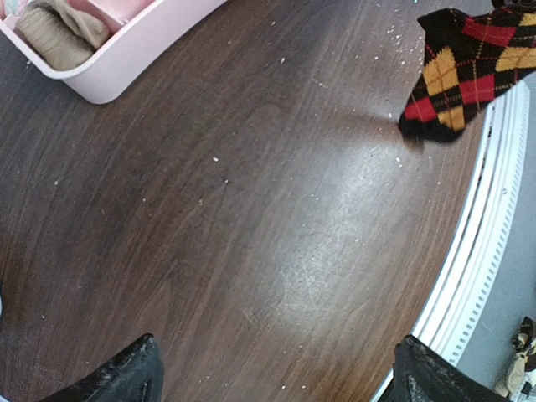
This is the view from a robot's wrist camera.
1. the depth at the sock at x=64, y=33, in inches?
5.9 inches.
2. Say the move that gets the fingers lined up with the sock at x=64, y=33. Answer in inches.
6.7 inches left / 6.0 inches up.
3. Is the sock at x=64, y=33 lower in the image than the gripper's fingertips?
No.
